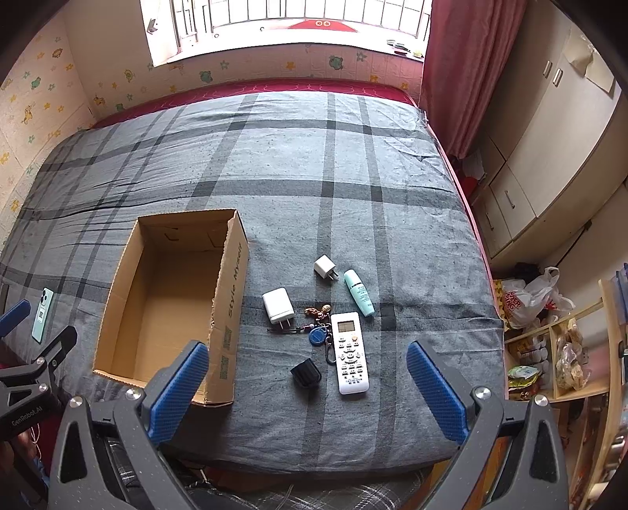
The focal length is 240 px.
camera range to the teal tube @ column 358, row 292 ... 40.8cm
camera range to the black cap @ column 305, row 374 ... 33.8cm
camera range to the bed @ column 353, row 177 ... 56.2cm
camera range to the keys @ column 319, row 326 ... 40.1cm
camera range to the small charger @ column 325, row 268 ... 43.0cm
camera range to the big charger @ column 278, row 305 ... 39.6cm
